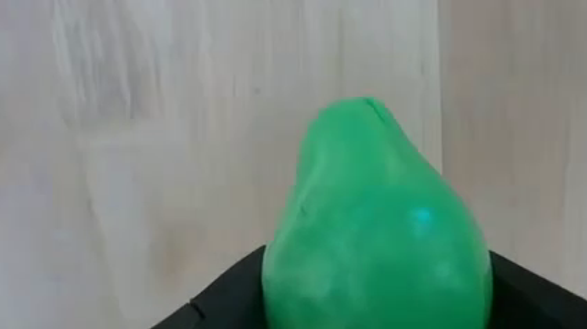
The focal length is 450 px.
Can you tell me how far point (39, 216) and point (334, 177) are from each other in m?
0.157

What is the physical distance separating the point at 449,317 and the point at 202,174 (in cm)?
12.6

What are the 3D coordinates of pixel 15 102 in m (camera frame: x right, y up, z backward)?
(-0.105, 0.023, -0.184)

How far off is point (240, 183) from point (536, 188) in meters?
0.114

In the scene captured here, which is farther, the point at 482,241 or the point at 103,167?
the point at 103,167

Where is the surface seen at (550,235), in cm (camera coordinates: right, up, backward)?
(10.1, -2.8, -16.4)

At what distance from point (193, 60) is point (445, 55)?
0.091 metres

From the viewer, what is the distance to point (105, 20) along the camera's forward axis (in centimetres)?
17.3

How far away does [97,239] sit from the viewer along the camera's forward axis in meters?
0.192

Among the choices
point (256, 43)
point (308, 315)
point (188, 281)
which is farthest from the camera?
point (188, 281)

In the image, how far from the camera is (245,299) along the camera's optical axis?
79 mm

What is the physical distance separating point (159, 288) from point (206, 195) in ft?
0.155

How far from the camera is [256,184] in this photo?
0.582ft

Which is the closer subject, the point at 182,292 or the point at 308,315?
the point at 308,315

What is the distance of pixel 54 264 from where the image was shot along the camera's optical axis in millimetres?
197

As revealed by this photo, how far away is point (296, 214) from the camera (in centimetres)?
8.3

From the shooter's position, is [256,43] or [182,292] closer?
[256,43]

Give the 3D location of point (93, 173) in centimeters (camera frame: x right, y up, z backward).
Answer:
(-7.8, -0.4, -18.6)

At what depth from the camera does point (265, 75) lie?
168 mm

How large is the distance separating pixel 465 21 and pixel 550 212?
0.079m

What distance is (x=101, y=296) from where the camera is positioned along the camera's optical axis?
19.8cm

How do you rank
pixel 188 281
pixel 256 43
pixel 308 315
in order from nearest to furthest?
1. pixel 308 315
2. pixel 256 43
3. pixel 188 281

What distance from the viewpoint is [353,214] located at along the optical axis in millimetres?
77
